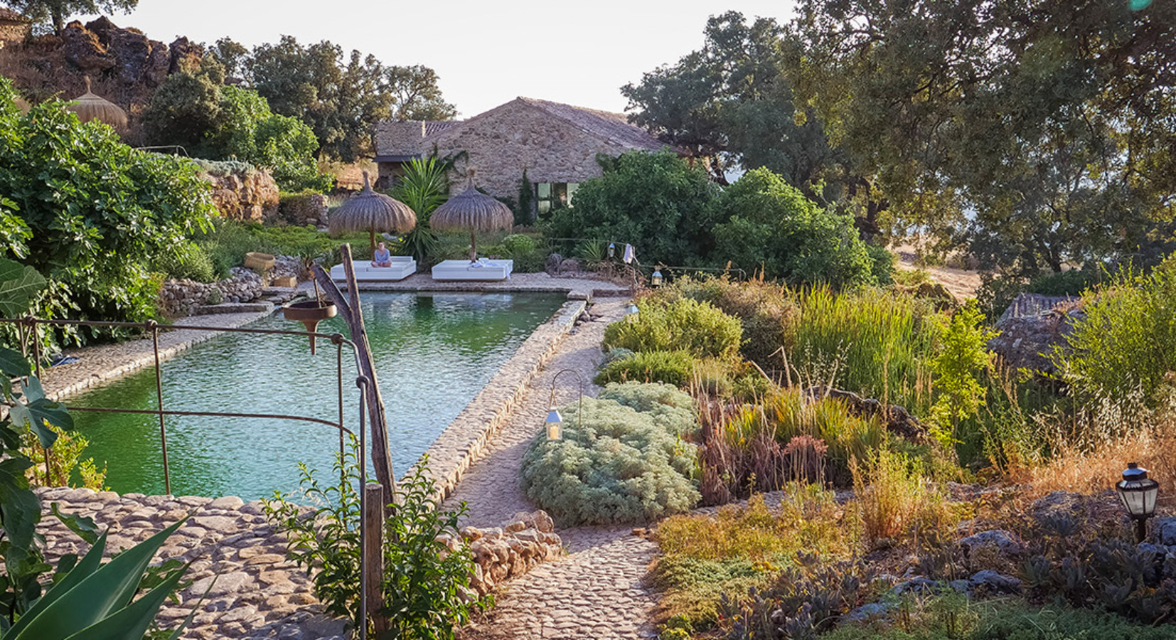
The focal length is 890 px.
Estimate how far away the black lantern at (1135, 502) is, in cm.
361.7
